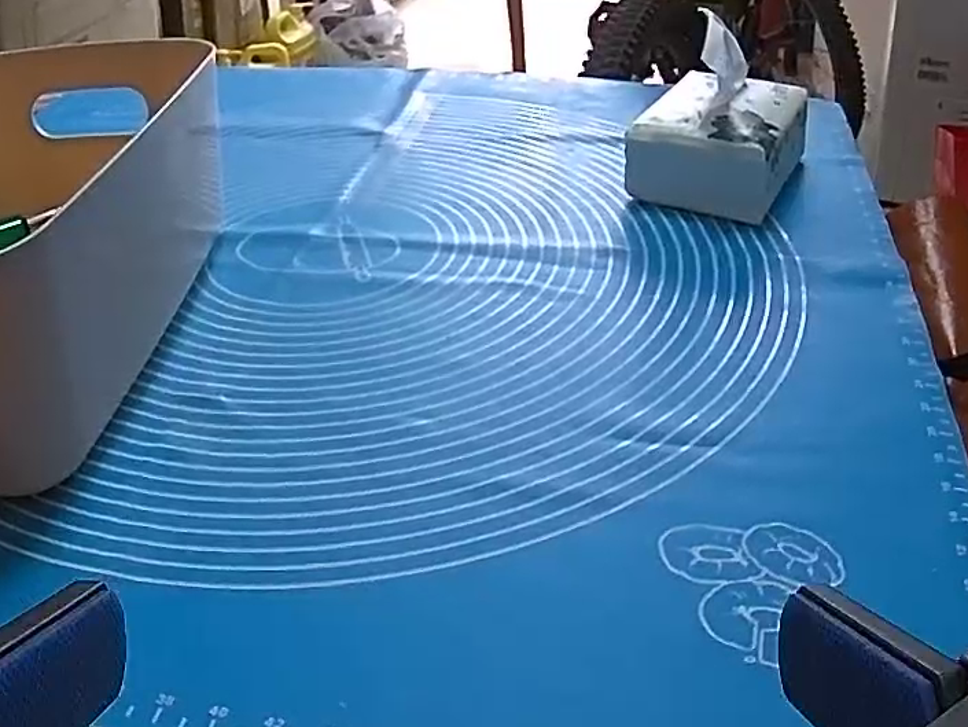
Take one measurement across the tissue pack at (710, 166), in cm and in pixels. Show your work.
Physical size ≈ 8.0 cm
Edge pixels: (704, 213), (722, 82)
Apparent size = √((722 - 704)² + (213 - 82)²) = 132 px
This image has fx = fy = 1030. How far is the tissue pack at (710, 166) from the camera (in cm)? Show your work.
Depth = focal length × physical size / apparent size = 1030 × 8.0 / 132 = 62.4 cm
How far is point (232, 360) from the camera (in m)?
0.49
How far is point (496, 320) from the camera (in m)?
0.52
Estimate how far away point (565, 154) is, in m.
0.70
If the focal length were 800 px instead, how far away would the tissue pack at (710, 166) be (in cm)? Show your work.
Depth = focal length × physical size / apparent size = 800 × 8.0 / 132 = 48.5 cm
